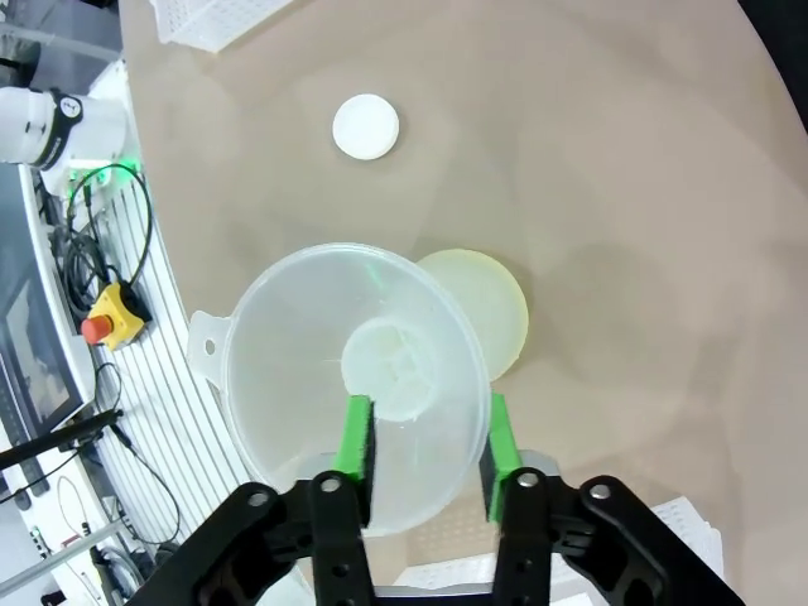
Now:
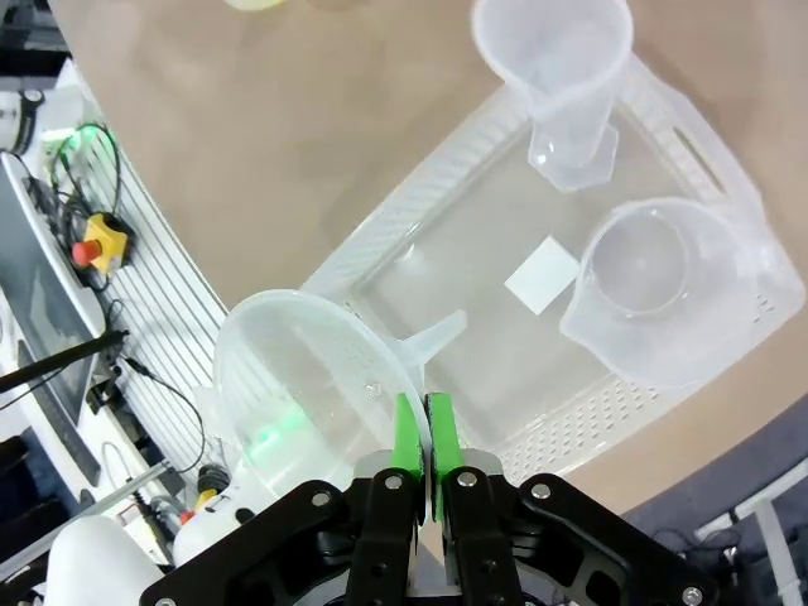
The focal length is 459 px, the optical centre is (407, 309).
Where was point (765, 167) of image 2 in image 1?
[755, 577]
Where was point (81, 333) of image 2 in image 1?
[63, 378]
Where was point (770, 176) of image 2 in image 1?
[754, 582]
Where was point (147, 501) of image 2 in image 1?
[99, 549]
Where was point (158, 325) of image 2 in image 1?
[155, 416]
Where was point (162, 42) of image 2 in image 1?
[263, 200]
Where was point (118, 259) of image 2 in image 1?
[127, 341]
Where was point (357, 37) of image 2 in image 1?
[510, 373]
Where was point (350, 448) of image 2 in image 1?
out of view
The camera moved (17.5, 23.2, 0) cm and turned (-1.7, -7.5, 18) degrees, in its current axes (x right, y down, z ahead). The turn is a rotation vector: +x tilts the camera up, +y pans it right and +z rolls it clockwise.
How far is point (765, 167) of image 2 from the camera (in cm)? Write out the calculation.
In image 1: (755, 577)
Lens distortion: too large to triangulate
Depth by eye ≈ 24.7 cm
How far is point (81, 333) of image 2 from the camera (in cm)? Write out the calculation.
In image 1: (63, 378)
Lens distortion: too large to triangulate
Depth by eye ≈ 73.2 cm
